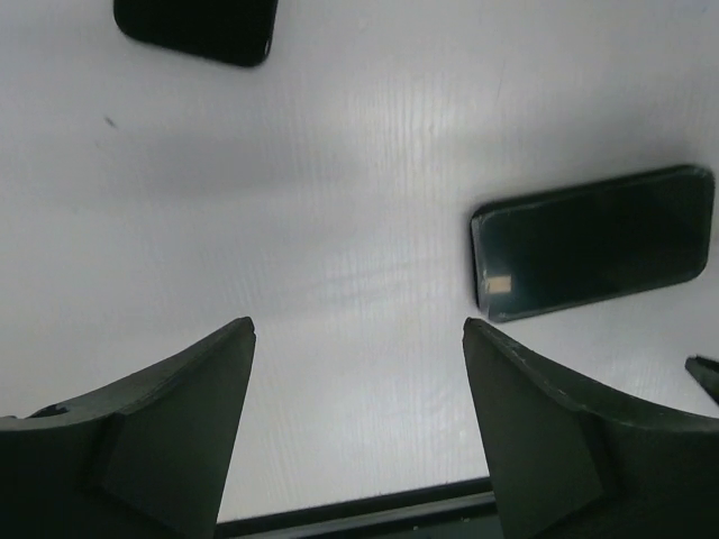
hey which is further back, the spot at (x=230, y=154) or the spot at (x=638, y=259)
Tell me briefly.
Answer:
Farther: the spot at (x=638, y=259)
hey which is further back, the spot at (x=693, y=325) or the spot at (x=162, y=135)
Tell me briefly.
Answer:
Farther: the spot at (x=693, y=325)
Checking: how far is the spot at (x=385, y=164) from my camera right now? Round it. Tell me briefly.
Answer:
Looks like 24 centimeters.
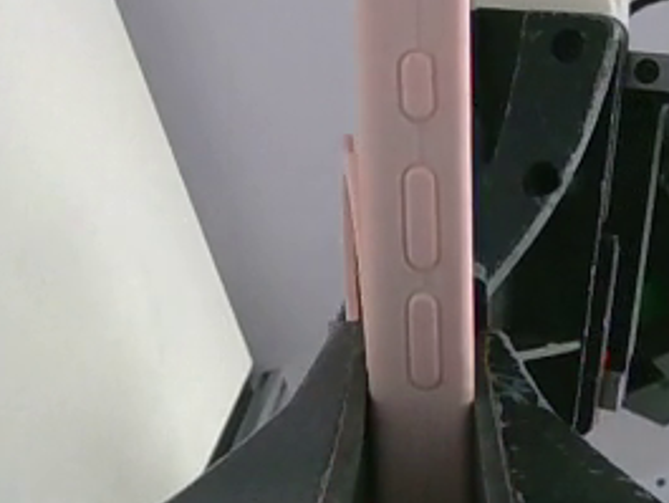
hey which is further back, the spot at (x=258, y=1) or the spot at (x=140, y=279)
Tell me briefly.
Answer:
Farther: the spot at (x=258, y=1)
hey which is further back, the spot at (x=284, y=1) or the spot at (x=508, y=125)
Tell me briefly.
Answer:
Farther: the spot at (x=284, y=1)
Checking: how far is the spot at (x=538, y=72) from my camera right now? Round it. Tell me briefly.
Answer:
Looks like 23 centimeters.
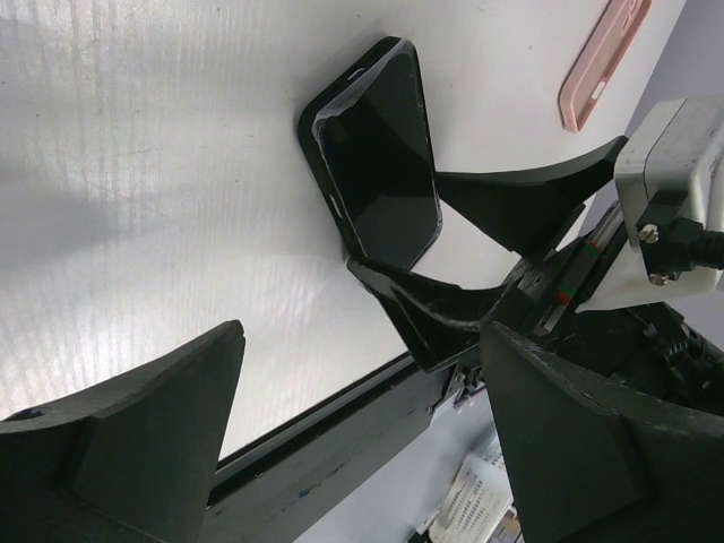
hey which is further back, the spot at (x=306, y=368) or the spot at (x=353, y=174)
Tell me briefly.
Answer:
Farther: the spot at (x=306, y=368)
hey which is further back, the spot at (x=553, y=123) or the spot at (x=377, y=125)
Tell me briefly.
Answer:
Farther: the spot at (x=553, y=123)
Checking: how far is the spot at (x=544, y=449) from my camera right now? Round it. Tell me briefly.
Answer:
Looks like 10 centimeters.
